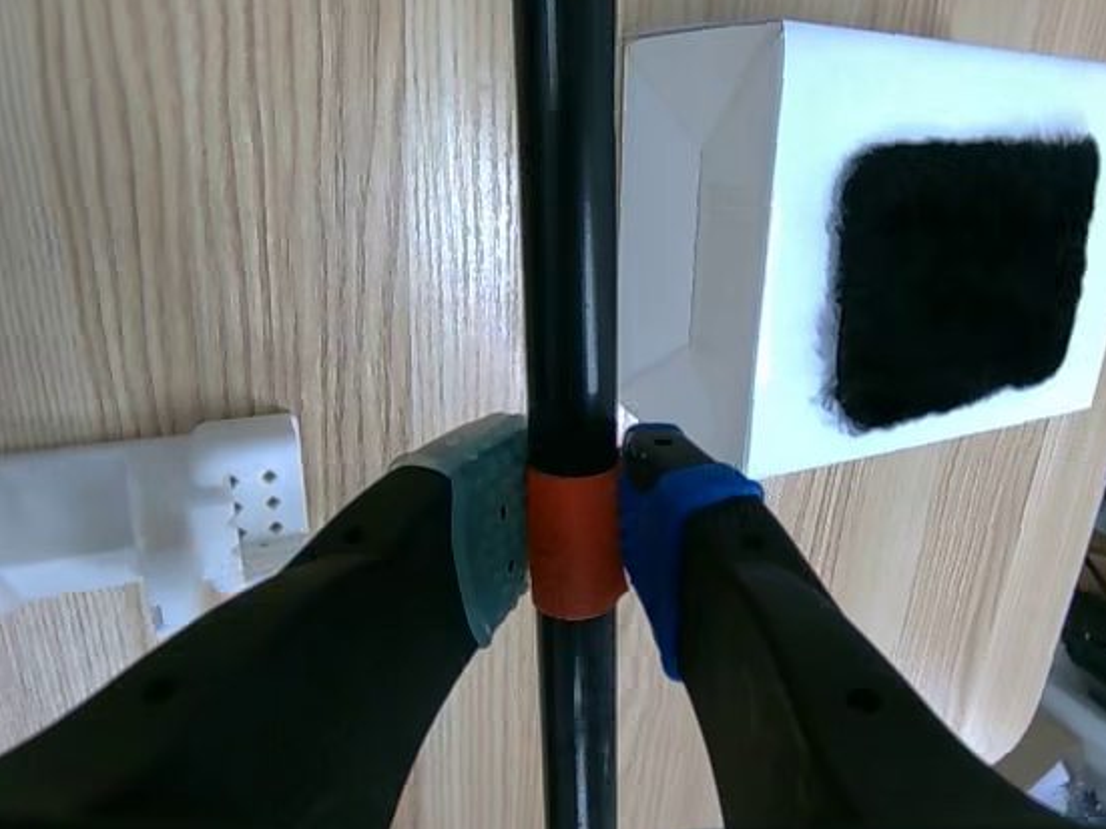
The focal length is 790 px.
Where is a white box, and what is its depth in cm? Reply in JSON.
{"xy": [747, 115], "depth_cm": 18.7}
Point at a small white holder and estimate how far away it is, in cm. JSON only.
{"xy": [193, 516], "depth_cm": 19.2}
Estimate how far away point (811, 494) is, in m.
0.342
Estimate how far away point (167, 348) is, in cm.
20.5
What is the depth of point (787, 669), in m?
0.068
